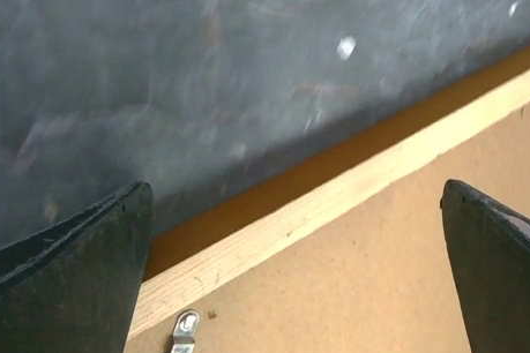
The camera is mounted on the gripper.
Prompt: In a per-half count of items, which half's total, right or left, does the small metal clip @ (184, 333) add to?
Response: left

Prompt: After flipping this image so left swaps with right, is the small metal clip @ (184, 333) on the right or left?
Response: right

